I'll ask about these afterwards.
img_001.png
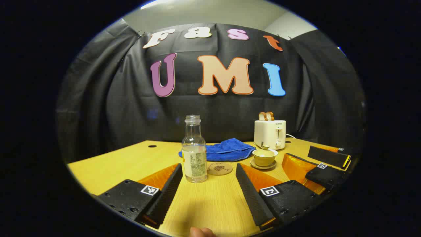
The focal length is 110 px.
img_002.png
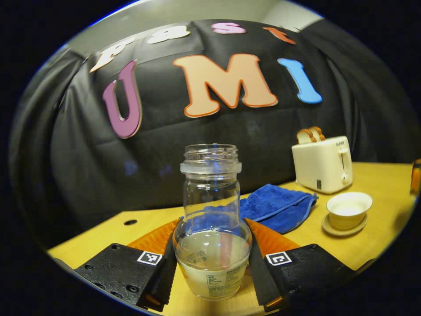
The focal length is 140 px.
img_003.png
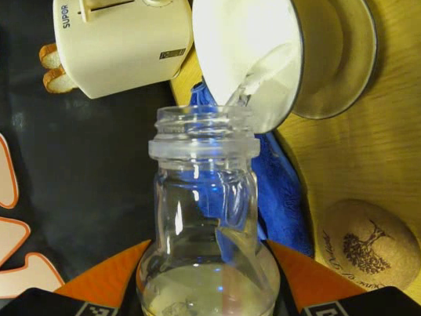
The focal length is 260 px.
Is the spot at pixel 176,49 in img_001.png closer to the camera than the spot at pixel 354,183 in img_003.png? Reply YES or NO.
NO
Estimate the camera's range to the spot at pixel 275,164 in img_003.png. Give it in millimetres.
209mm
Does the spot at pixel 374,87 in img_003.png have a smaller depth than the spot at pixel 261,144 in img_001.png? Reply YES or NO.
YES
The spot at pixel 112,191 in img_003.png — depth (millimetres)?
420mm
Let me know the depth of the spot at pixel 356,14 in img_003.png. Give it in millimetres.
90mm
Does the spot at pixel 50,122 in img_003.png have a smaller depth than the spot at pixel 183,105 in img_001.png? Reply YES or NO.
YES
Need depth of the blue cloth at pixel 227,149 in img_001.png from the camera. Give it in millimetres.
473mm
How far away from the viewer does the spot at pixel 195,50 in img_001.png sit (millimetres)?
625mm
